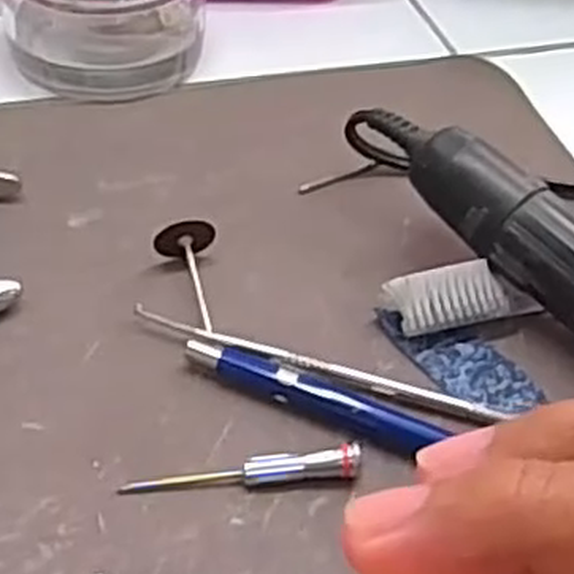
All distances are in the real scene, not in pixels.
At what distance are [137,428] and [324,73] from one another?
188 millimetres

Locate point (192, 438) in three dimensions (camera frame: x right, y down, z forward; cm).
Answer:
(-2.4, 3.9, 26.8)

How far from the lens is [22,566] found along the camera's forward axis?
0.793ft

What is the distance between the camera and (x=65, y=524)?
9.82 inches

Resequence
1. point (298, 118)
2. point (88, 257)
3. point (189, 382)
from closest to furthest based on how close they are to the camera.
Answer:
point (189, 382) → point (88, 257) → point (298, 118)

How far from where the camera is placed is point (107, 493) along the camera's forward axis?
0.26m

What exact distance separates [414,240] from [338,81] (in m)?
0.10

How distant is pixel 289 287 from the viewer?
31.0 centimetres

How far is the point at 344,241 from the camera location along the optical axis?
0.33m

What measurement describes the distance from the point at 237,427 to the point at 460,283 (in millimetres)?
79

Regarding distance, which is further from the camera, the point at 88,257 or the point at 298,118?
the point at 298,118

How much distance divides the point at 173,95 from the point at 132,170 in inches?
1.88

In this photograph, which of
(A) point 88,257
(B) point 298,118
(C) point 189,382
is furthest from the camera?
(B) point 298,118

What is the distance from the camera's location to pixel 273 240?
325mm

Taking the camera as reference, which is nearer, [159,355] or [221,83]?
[159,355]

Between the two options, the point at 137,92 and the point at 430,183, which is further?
the point at 137,92

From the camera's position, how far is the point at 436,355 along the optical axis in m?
0.29

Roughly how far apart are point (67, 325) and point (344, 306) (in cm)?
8.1

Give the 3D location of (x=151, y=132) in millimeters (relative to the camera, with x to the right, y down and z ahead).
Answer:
(-49, -56, 361)

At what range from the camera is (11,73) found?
384 mm

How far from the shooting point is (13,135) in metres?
0.35

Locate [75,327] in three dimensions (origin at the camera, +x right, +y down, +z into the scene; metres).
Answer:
(-0.060, 0.011, 0.293)

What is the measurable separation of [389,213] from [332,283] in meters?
0.04
